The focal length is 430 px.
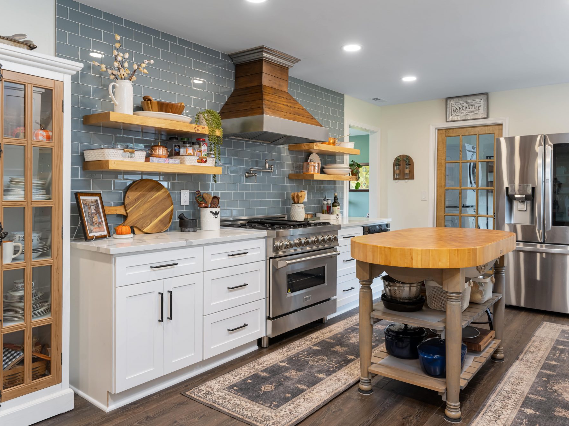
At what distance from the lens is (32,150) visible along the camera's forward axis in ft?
7.23

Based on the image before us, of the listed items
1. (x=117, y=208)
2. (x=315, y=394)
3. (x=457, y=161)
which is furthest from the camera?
(x=457, y=161)

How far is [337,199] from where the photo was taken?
206 inches

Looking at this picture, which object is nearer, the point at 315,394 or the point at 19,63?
the point at 19,63

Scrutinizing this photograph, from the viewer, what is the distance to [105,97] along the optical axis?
2.93m

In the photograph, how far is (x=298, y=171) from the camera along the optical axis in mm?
4687

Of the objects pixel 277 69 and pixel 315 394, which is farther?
pixel 277 69

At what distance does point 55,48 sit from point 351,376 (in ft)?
9.10

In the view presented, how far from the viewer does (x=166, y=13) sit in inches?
116

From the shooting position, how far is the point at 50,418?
2272 millimetres

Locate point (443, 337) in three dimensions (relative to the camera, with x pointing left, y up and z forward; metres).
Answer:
(-1.14, -0.89, 3.07)

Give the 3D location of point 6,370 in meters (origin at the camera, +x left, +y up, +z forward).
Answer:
(1.38, -0.78, 2.15)

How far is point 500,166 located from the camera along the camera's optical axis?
14.6 feet

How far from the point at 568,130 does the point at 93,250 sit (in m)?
4.84

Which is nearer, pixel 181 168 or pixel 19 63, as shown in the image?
pixel 19 63

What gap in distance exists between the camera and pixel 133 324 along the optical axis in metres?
2.41

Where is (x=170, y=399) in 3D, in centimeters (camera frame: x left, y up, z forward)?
(66, -108, 251)

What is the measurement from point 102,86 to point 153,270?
1342 mm

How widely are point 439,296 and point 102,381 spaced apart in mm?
1968

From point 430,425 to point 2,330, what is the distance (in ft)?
7.21

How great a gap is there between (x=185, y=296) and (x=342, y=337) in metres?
1.49

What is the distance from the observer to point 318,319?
387cm

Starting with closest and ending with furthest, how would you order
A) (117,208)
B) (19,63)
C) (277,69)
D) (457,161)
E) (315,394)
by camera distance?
1. (19,63)
2. (315,394)
3. (117,208)
4. (277,69)
5. (457,161)
